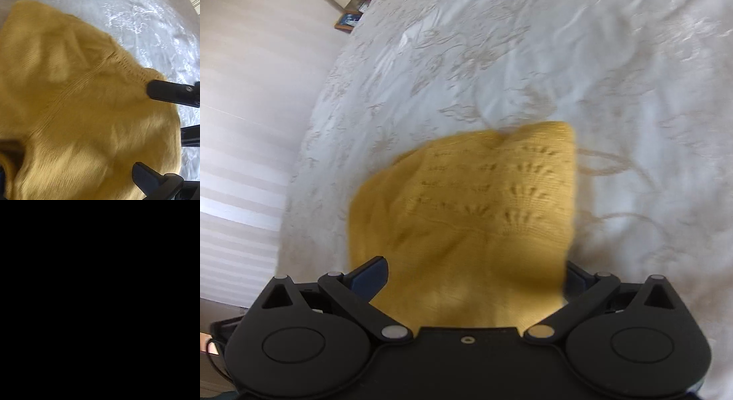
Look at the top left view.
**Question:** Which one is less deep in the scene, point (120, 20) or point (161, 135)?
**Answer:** Point (161, 135)

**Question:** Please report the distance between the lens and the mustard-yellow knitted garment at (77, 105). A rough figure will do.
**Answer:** 15 centimeters

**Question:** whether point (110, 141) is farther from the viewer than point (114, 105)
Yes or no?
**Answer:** No

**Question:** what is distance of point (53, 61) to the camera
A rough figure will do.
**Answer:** 16 centimeters

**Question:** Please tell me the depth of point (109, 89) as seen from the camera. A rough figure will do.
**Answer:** 18 centimeters

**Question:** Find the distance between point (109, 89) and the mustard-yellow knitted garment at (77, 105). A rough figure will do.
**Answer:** 4 centimeters

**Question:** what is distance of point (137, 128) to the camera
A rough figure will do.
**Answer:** 16 centimeters

